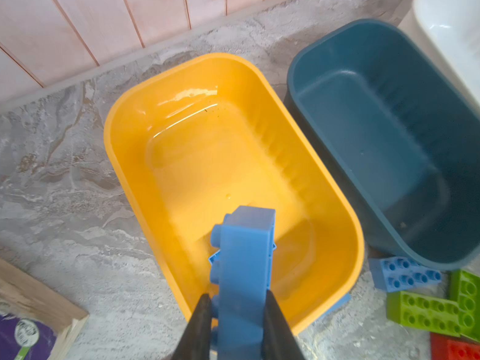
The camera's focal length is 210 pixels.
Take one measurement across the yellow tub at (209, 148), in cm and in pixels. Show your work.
Actual span ≈ 16.3 cm
Edges: (149, 242), (319, 159)
Span in pixels = √((319 − 149)² + (242 − 159)²) = 189 px
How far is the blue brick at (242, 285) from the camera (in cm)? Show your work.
Actual span ≈ 2.0 cm
Edges: (217, 283), (268, 287)
Span in pixels = √((268 − 217)² + (287 − 283)²) = 51 px
Depth = focal length × actual span ÷ span in pixels = 210 × 2.0 ÷ 51 = 8.2 cm
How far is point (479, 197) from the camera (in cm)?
22.9
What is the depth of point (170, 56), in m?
0.286
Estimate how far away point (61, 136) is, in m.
0.250
